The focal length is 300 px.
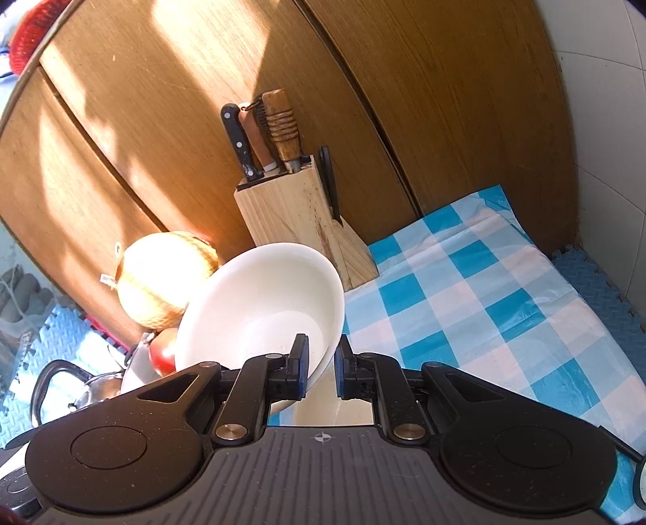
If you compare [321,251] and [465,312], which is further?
[321,251]

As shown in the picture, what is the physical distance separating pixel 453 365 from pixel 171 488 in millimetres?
305

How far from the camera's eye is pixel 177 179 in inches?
16.33

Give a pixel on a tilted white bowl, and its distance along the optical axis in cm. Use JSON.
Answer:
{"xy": [263, 306], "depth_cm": 18.9}

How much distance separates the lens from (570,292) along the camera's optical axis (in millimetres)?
253

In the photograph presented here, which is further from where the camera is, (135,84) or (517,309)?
(135,84)

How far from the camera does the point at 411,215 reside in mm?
490

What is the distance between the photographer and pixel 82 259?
0.497m

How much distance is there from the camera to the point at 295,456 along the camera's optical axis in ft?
0.162

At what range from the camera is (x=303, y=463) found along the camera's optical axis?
4.8 cm

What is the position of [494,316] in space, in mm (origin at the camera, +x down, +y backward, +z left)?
(49, -298, -195)

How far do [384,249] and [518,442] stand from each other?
17.91 inches

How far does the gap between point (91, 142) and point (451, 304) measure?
0.602m

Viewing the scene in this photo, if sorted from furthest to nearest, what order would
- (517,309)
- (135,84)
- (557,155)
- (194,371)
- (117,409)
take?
(557,155) → (135,84) → (517,309) → (194,371) → (117,409)

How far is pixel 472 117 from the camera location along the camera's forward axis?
0.380 meters

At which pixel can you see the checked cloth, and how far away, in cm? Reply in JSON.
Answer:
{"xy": [477, 299], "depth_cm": 32.9}

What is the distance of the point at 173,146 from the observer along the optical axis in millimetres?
383

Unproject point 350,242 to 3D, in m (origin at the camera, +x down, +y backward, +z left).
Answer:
(-0.042, -0.420, -0.041)

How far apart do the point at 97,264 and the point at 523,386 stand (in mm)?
731
